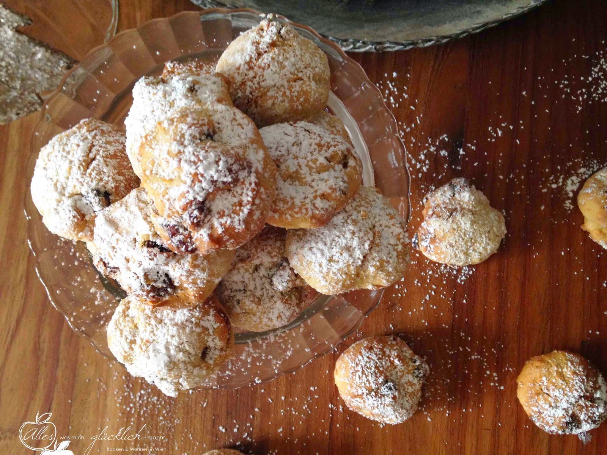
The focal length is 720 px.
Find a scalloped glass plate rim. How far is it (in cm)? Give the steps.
Location: (202, 14)
Endpoints: (62, 314), (326, 38)
Size in the image = sqrt((326 - 62)^2 + (314 - 38)^2) = 382 px
Actual size: about 21.4 cm
Depth = focal length * actual size / size in the image = 720 * 21.4 / 382 = 40.3 cm
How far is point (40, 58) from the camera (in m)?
0.461
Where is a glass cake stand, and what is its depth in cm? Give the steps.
Location: (112, 105)
Endpoints: (79, 66), (358, 324)
Size in the image = sqrt((358 - 79)^2 + (324 - 66)^2) = 380 px
Actual size: about 21.6 cm
Depth = focal length * actual size / size in the image = 720 * 21.6 / 380 = 40.9 cm
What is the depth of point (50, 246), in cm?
40.4
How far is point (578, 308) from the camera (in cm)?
45.6
